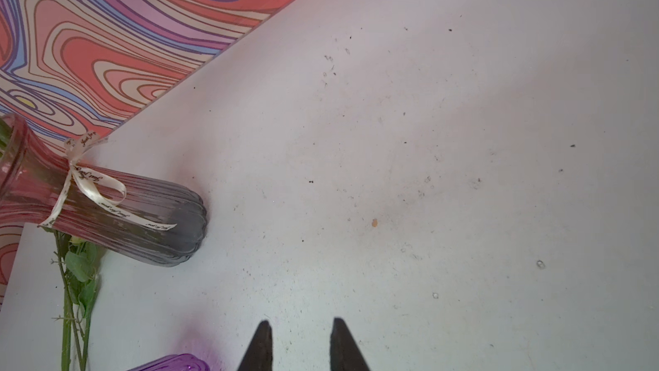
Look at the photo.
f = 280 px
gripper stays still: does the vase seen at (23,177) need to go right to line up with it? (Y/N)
Y
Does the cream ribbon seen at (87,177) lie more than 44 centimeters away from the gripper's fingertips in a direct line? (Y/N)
N
